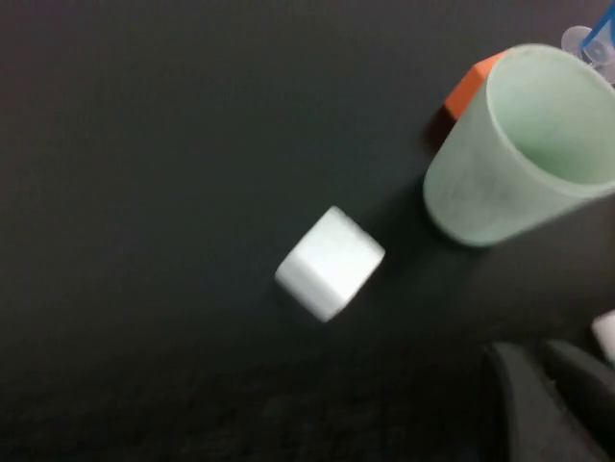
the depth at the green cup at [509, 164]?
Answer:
about 26.1 cm
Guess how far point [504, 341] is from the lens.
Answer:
about 31.8 cm
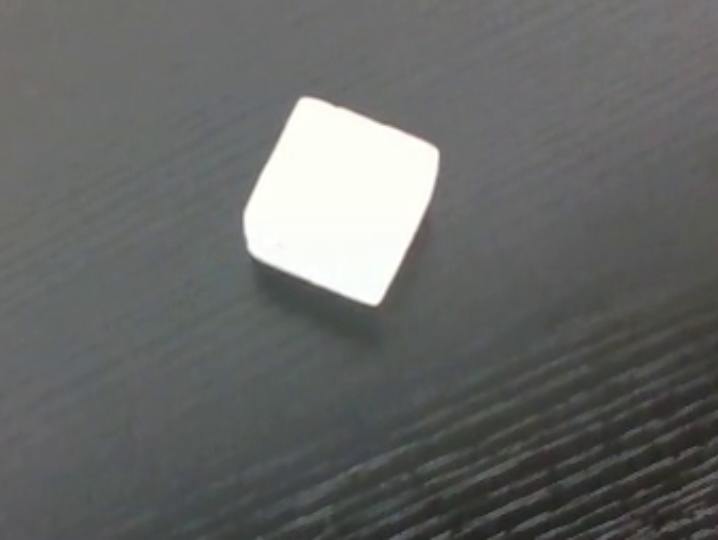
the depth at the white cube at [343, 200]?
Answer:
about 31.2 cm
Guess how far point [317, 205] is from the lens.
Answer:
about 31.1 cm
